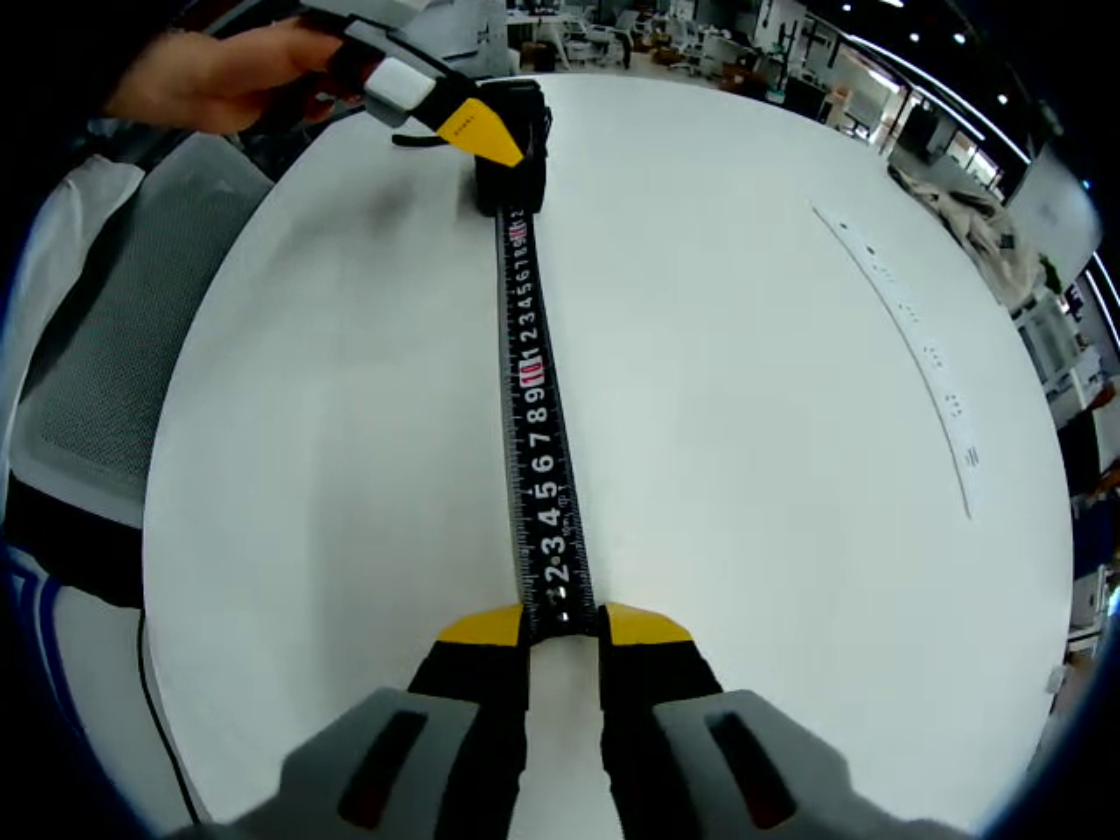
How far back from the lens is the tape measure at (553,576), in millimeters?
About 116 millimeters from the camera.
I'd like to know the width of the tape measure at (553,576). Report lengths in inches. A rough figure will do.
About 1 inch across.
